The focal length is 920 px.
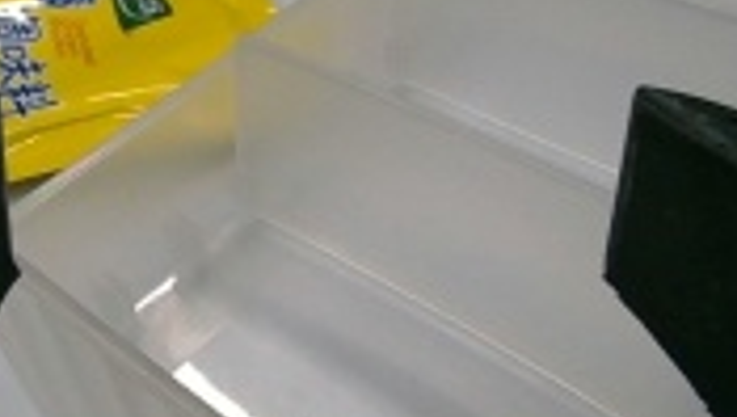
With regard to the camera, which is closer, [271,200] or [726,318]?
[726,318]

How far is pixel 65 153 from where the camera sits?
0.907 ft

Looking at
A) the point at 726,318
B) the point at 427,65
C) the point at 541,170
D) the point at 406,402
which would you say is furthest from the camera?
the point at 427,65

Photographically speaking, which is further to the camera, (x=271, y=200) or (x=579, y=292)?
(x=271, y=200)

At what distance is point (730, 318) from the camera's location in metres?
0.090

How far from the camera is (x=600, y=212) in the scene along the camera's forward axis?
189 mm

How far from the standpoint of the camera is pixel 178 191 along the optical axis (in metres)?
0.229

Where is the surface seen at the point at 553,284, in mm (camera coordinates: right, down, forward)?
(39, 16, 208)

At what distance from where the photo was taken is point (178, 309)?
0.774 ft

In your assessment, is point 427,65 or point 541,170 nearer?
point 541,170

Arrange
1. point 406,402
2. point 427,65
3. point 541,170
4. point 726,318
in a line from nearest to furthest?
point 726,318 → point 541,170 → point 406,402 → point 427,65

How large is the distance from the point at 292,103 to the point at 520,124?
0.087m

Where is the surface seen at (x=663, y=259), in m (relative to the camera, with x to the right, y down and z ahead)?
(0.030, 0.005, 0.100)

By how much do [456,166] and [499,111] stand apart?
84mm

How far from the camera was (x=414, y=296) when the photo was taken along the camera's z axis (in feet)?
0.791

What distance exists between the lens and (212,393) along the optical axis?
0.220 m

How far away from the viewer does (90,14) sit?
307 millimetres

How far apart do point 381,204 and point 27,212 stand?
8.4 centimetres

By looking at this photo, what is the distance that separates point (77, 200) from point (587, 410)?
125mm

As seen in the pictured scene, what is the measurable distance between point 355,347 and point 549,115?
9.4 centimetres

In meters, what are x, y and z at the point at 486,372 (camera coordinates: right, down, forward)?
(0.027, 0.038, 0.228)

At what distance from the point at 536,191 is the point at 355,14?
9.7 centimetres

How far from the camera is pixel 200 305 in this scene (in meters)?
0.237
